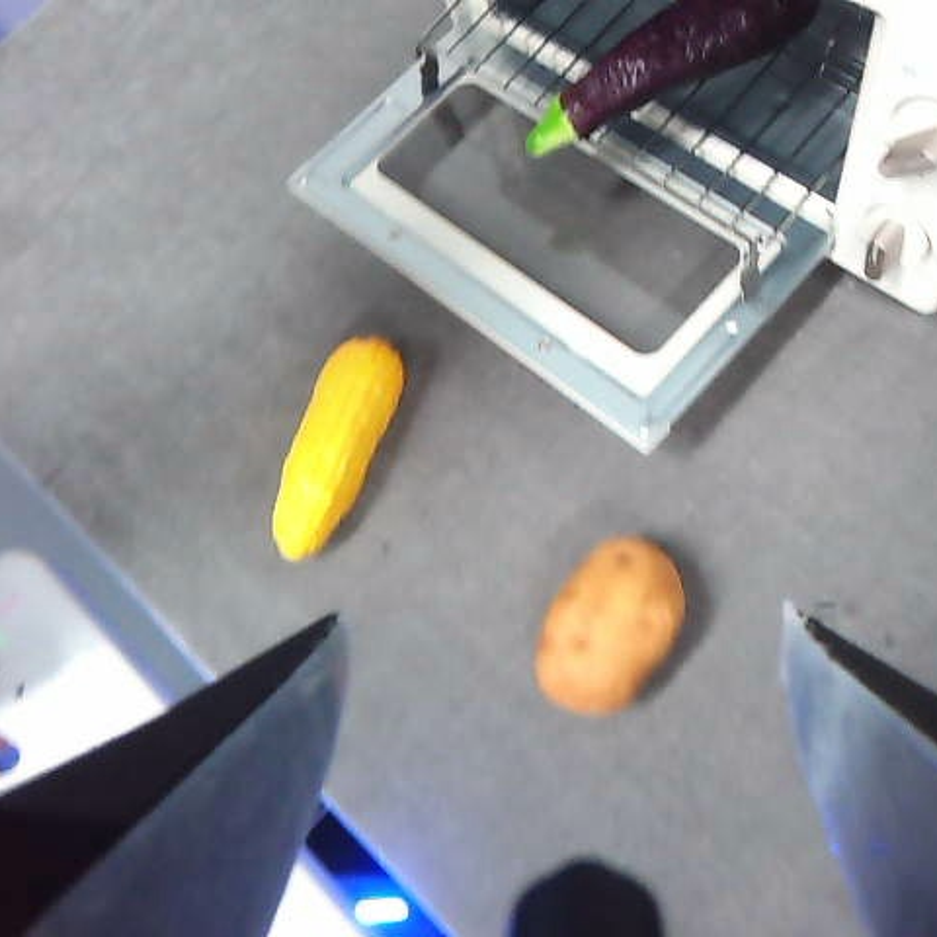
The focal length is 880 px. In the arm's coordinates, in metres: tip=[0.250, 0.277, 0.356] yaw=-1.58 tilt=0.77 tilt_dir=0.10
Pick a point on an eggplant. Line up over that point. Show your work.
Eggplant: at (676, 47)
Where the gripper would land: (637, 775)
Error right in the image ≈ 0.031 m
Error up in the image ≈ 0.341 m
Image right, in the arm's axes = (cos(yaw), sin(yaw)) = (cos(-1.58), sin(-1.58)) = (-0.009, -1.000)
Image up, in the arm's axes = (-sin(yaw), cos(yaw)) = (1.000, -0.009)
Move = error right * image right + error up * image up = 0.031 * (-0.009, -1.000) + 0.341 * (1.000, -0.009) = (0.341, -0.034) m
New position = tip + move = (0.250, 0.277) + (0.341, -0.034) = (0.591, 0.243) m
Distance to move = sqrt(0.341^2 + (-0.034)^2) = 0.343 m
Lined up to begin with (within 0.02 m)? 0.343 >= 0.02, so no
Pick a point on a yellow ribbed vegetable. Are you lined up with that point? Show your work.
Yellow ribbed vegetable: at (338, 444)
Where the gripper would land: (637, 775)
Error right in the image ≈ -0.162 m
Error up in the image ≈ 0.172 m
Image right, in the arm's axes = (cos(yaw), sin(yaw)) = (cos(-1.58), sin(-1.58)) = (-0.009, -1.000)
Image up, in the arm's axes = (-sin(yaw), cos(yaw)) = (1.000, -0.009)
Move = error right * image right + error up * image up = -0.162 * (-0.009, -1.000) + 0.172 * (1.000, -0.009) = (0.173, 0.160) m
New position = tip + move = (0.250, 0.277) + (0.173, 0.160) = (0.423, 0.437) m
Distance to move = sqrt(0.173^2 + 0.160^2) = 0.236 m
Lined up (within 0.02 m)? 0.236 >= 0.02, so no
